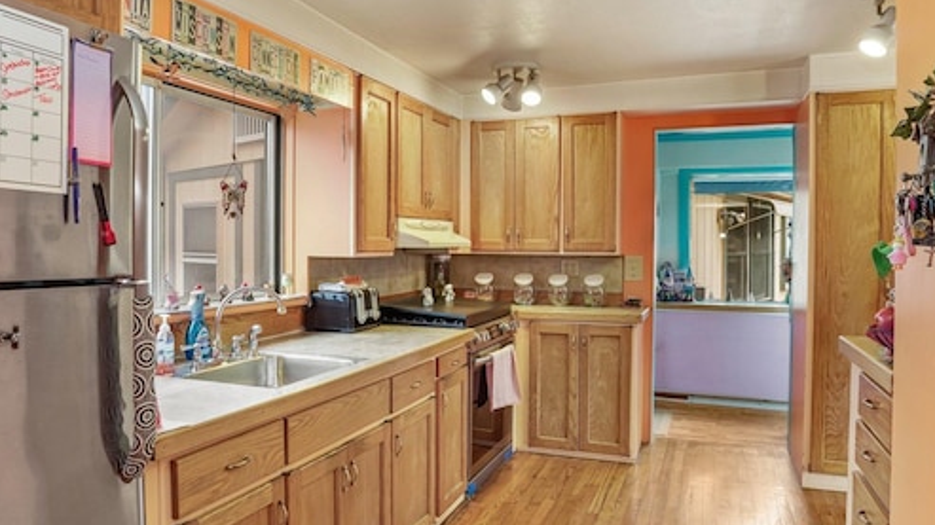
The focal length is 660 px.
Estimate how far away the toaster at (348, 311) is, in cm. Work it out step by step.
Edges: (306, 309), (380, 311)
True span ≈ 36.5 cm
Span in the image = sqrt((380 - 306)^2 + (311 - 309)^2) = 74 px
Distance from the camera = focal length * true span / span in the image = 660 * 36.5 / 74 = 325.5 cm
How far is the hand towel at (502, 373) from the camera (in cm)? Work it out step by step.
Edges: (502, 348), (504, 408)
True span ≈ 33.7 cm
Span in the image = sqrt((504 - 502)^2 + (408 - 348)^2) = 60 px
Distance from the camera = focal length * true span / span in the image = 660 * 33.7 / 60 = 370.7 cm
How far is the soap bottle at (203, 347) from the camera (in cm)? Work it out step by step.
Edges: (202, 326), (205, 364)
True span ≈ 14.2 cm
Span in the image = sqrt((205 - 202)^2 + (364 - 326)^2) = 38 px
Distance from the camera = focal length * true span / span in the image = 660 * 14.2 / 38 = 246.6 cm
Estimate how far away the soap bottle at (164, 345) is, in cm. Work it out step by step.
Edges: (165, 315), (165, 375)
True span ≈ 21.1 cm
Span in the image = 375 - 315 = 60 px
Distance from the camera = focal length * true span / span in the image = 660 * 21.1 / 60 = 232.1 cm
